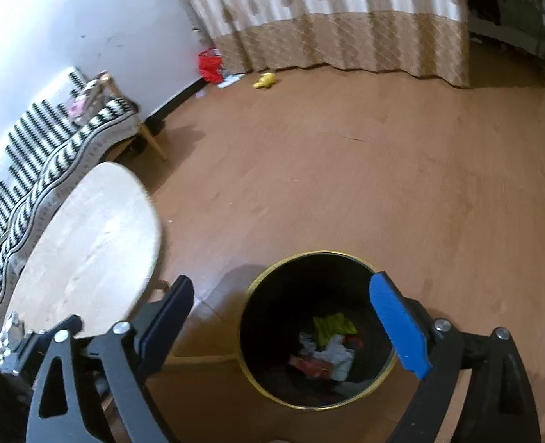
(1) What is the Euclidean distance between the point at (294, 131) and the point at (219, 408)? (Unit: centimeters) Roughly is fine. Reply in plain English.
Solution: 108 cm
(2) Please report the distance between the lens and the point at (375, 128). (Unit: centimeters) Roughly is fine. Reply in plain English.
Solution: About 87 cm.
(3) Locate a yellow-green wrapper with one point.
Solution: (333, 324)
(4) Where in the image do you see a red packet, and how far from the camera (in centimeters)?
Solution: (313, 366), 45 cm
